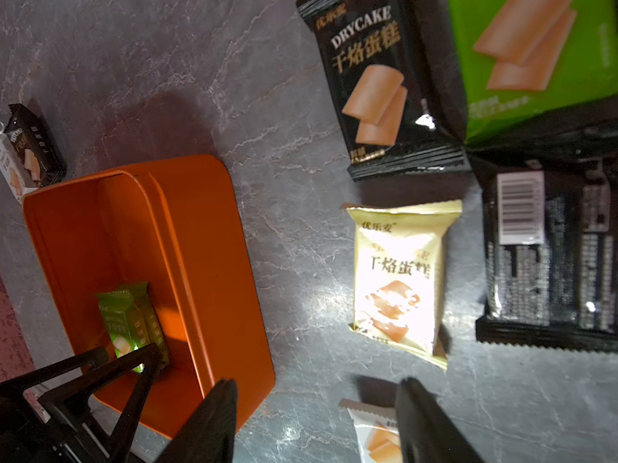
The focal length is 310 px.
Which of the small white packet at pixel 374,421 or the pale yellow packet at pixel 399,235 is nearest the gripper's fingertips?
the pale yellow packet

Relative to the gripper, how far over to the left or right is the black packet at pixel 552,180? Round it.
9 centimetres right

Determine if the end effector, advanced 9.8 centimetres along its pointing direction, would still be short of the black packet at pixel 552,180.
no

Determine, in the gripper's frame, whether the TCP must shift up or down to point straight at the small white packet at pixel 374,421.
down

